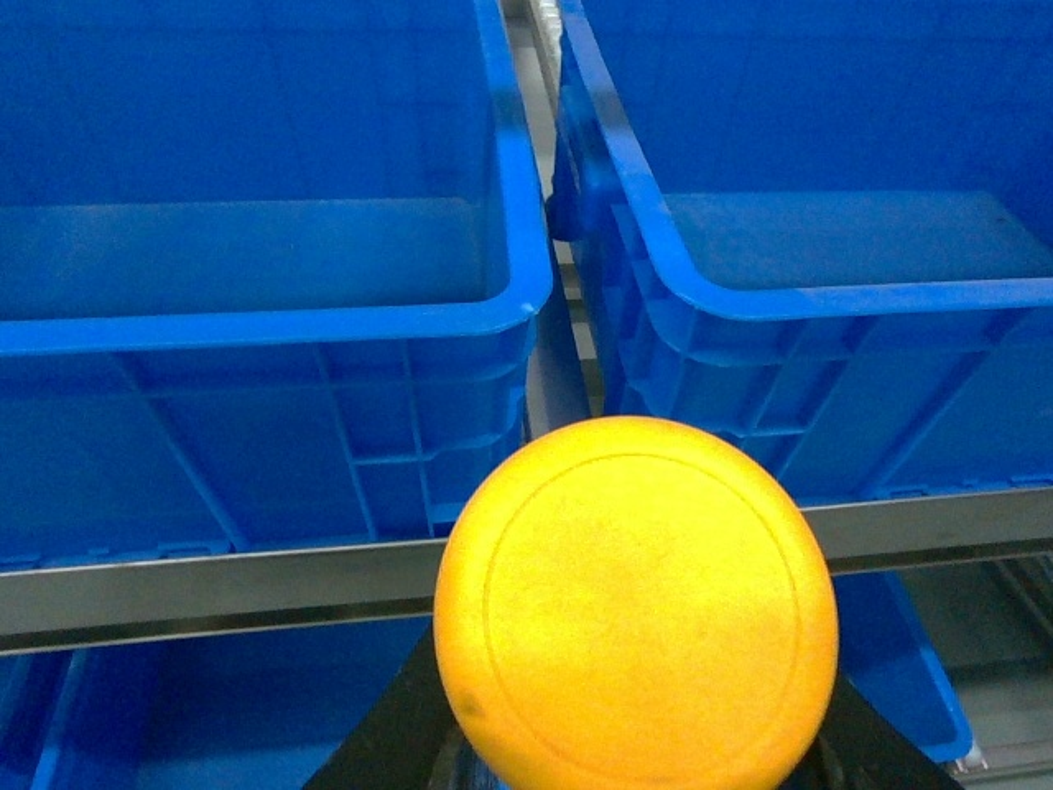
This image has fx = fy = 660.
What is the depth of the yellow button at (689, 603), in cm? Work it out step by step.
True span ≈ 4.1 cm
Edge pixels: (435, 603), (834, 603)
Span in the image = 834 − 435 = 399 px
Depth = focal length × true span ÷ span in the image = 660 × 4.1 ÷ 399 = 6.8 cm
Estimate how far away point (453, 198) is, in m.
0.534
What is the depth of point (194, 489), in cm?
27.2
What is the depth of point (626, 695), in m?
0.064
